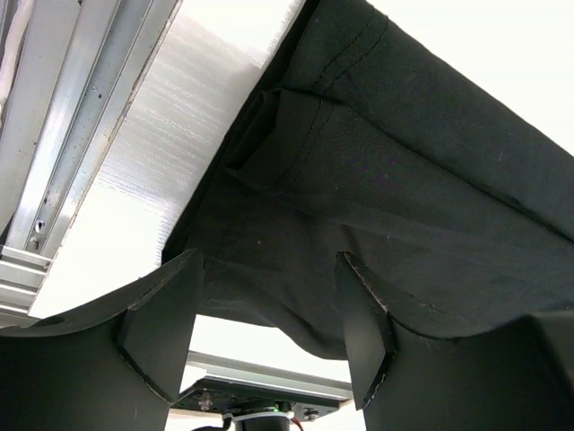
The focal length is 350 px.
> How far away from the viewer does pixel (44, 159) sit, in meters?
Roughly 0.169 meters
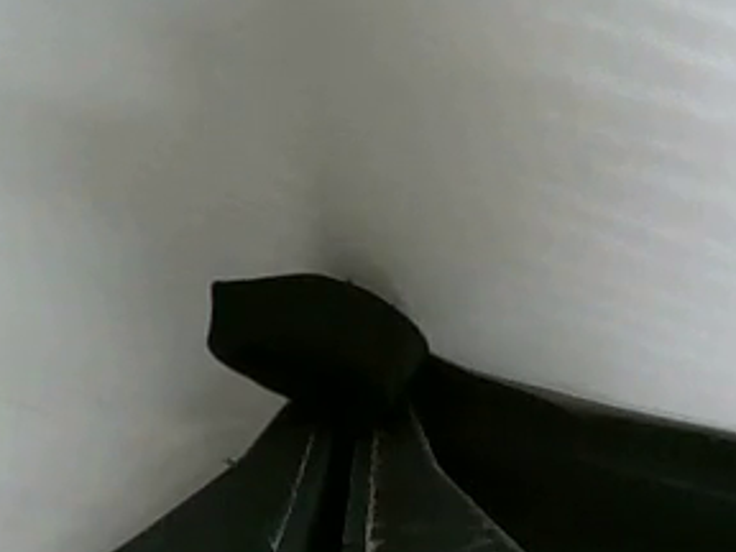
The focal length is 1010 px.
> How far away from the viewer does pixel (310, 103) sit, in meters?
Roughly 0.117 meters
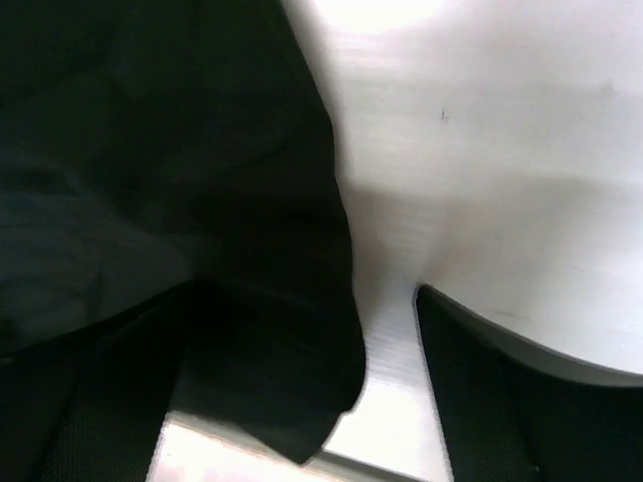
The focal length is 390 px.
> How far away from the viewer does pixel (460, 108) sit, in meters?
Roughly 0.102 meters
